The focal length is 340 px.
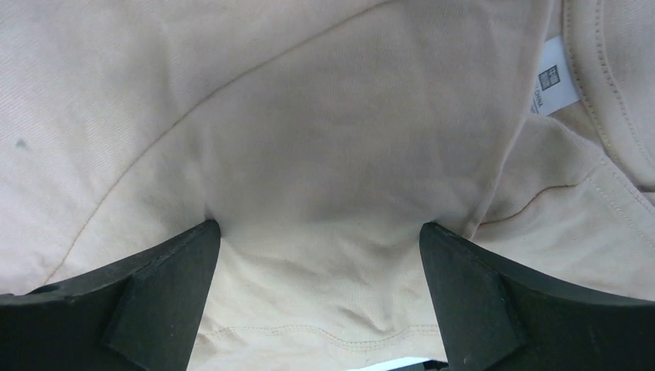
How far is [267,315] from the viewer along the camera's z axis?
0.575ft

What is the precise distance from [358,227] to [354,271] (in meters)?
0.026

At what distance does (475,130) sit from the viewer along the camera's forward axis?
115 mm

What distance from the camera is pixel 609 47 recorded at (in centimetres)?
9.9

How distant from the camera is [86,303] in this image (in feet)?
0.211

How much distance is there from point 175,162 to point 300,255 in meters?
0.065

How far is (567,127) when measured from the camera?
0.115m

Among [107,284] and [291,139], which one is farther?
[291,139]

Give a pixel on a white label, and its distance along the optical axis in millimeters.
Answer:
(554, 77), 104 millimeters

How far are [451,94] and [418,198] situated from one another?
4.3 centimetres

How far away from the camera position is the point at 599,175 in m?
0.125

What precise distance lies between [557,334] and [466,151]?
2.83 inches

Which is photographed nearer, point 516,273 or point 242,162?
point 516,273

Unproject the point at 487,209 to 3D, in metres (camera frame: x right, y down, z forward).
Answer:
(0.067, 0.010, 0.138)

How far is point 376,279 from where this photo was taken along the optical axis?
0.160m

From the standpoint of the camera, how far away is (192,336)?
118 millimetres

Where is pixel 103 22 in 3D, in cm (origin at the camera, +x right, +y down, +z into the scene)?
(-6.3, -4.7, 9.5)

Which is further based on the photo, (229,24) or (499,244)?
(499,244)
